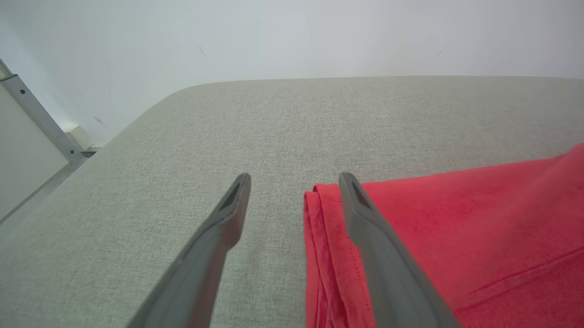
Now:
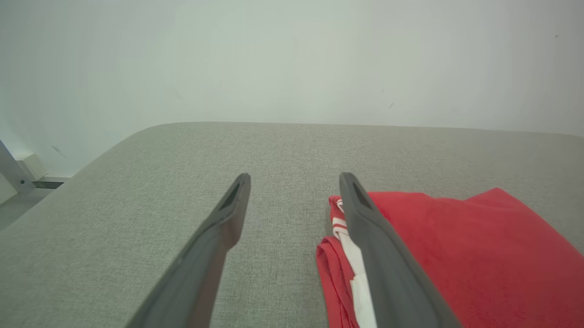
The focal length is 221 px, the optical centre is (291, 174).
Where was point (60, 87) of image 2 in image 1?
[94, 56]
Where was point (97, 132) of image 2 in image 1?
[132, 101]
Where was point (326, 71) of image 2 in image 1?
[366, 15]
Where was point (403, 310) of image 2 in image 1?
on the gripper
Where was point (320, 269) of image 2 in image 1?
hidden
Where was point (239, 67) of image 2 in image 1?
[267, 19]
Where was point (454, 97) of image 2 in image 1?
[519, 40]
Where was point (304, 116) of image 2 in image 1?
[339, 71]
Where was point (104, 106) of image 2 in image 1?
[136, 74]
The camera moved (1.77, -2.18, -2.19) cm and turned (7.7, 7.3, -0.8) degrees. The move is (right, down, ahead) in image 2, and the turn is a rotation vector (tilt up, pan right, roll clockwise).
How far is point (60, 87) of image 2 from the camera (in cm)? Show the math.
Same point in image 1: (94, 56)
Lens distortion: too large to triangulate
Depth by eye ≈ 59.7 cm
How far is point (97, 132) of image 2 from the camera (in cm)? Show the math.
Same point in image 1: (132, 101)
Lens distortion: too large to triangulate
Depth by eye ≈ 67.2 cm
